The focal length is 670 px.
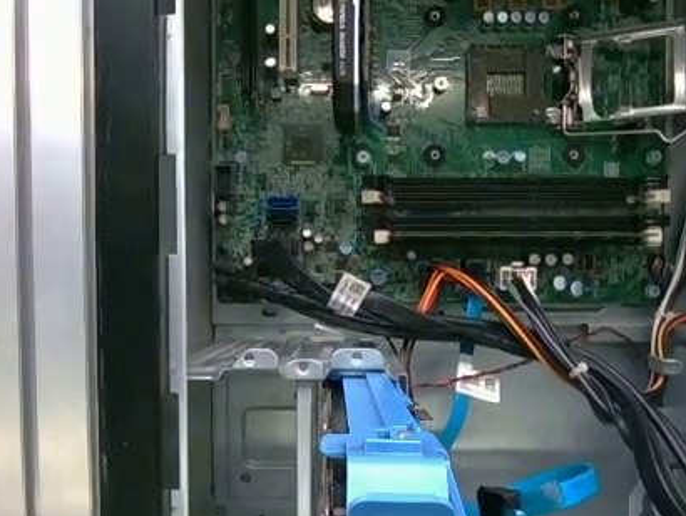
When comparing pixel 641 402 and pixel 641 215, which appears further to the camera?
pixel 641 215

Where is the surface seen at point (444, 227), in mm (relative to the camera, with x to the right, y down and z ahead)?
(53, -16, 350)

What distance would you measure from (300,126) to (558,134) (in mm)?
139

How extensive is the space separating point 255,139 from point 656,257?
225 millimetres

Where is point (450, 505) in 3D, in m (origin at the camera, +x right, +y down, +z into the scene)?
(0.018, 0.041, 0.107)

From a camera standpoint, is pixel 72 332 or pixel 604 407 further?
pixel 72 332

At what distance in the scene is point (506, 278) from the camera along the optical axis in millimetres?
337

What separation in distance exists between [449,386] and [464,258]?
69mm

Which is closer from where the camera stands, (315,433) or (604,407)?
(315,433)

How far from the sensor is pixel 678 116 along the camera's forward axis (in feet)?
1.123

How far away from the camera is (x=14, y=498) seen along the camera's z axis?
14.97 inches

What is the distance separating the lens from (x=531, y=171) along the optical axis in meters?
0.362

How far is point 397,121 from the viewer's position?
365mm

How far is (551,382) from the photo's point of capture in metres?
0.377

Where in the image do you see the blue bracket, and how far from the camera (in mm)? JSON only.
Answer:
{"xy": [392, 503], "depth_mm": 107}

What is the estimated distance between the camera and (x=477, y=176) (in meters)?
0.359

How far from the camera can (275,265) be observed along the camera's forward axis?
0.315 metres

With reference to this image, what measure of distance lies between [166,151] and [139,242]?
0.030m
